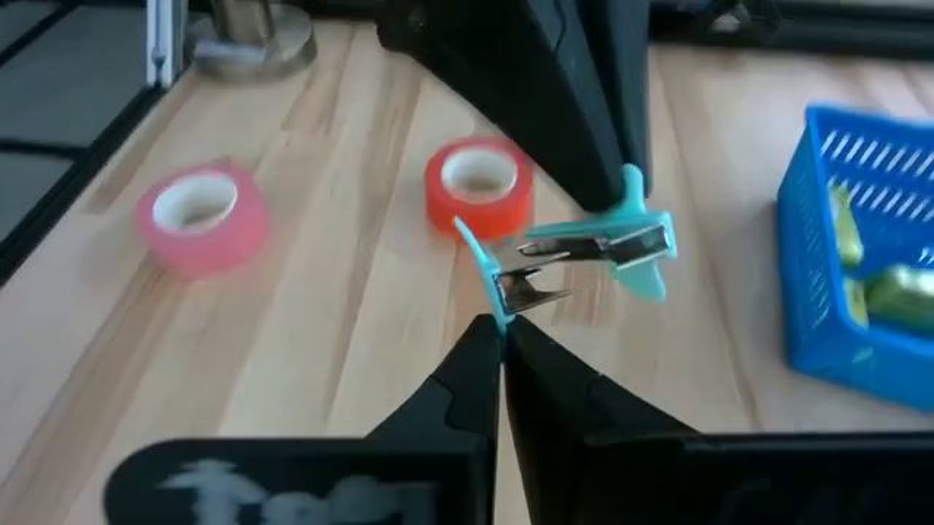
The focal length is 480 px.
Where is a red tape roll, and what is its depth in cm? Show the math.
Pixel: (477, 174)
Endpoints: (426, 188), (531, 188)
Span in the image = 531 - 426 = 105 px
Physical span ≈ 5.8 cm
Depth = focal length * physical span / span in the image = 480 * 5.8 / 105 = 26.5 cm
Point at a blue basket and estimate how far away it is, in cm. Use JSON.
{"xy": [864, 150], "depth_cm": 26.5}
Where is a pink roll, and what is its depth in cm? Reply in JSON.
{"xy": [202, 213], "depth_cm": 26.3}
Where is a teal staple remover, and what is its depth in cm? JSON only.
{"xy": [623, 238], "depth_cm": 10.2}
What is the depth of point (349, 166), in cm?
30.4
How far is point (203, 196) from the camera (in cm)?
26.1
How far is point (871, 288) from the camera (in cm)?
23.0
